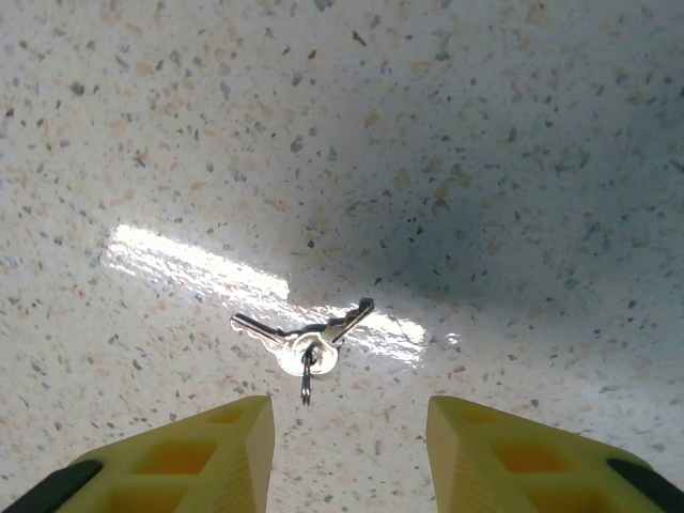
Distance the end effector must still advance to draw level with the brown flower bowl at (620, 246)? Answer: I can't tell, because I don't see any brown flower bowl.
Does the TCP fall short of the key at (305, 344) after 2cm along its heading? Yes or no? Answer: Yes.
